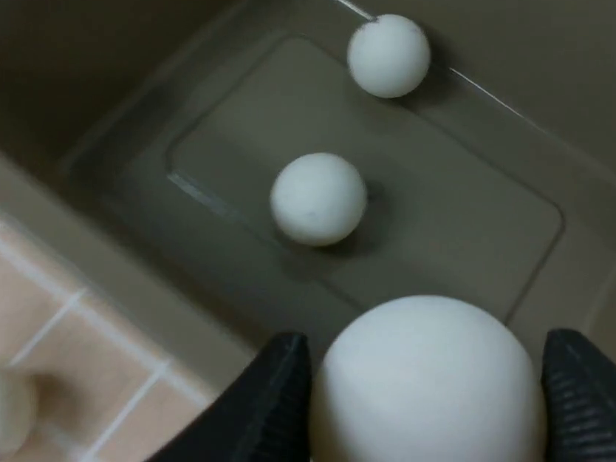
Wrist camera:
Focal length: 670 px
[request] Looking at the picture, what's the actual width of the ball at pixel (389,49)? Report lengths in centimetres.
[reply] 4.1 centimetres
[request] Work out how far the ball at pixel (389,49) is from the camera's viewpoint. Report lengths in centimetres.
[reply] 31.8 centimetres
